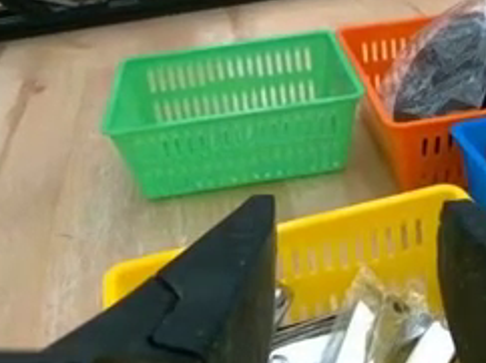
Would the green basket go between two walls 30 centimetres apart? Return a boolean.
True

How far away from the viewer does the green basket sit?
That's 37.9 centimetres.

